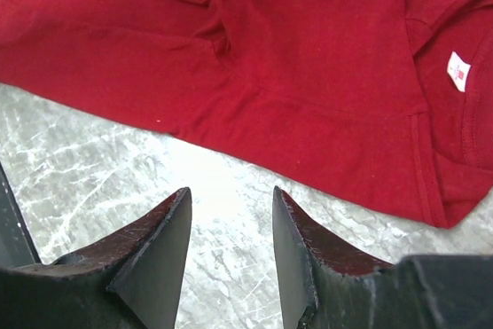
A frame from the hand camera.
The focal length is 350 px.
Does reaching the red cloth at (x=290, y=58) mean moving the hand left or right?
For the red cloth, it's right.
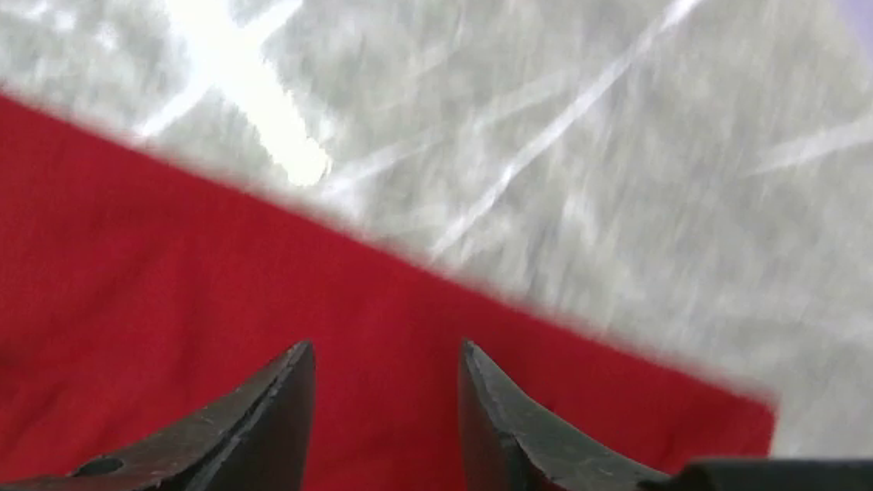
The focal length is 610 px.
Does reaching the red cloth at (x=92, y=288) mean moving the hand left or right?
For the red cloth, it's left.
